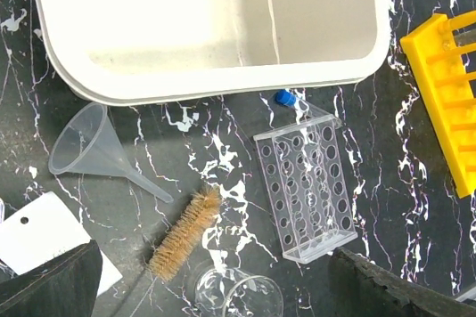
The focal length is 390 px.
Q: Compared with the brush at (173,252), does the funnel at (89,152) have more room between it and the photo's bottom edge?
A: Yes
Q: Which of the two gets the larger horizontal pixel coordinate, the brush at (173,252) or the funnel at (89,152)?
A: The brush
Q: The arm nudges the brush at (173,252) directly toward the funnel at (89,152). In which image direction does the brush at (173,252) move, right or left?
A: Left
